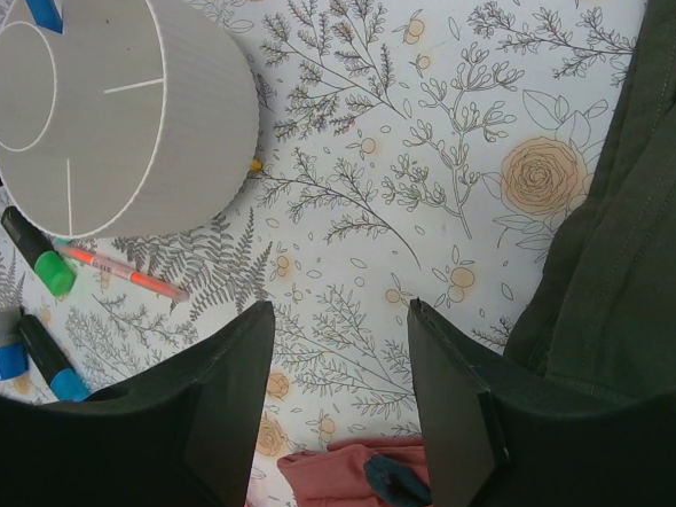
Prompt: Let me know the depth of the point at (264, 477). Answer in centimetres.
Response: 31.2 centimetres

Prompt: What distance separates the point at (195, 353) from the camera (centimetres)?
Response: 9.8 centimetres

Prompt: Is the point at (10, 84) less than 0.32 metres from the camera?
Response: yes

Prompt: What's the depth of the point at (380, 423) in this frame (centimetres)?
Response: 27.3 centimetres

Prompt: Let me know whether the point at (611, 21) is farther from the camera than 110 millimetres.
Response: yes

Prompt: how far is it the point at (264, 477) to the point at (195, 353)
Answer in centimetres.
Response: 25.4 centimetres

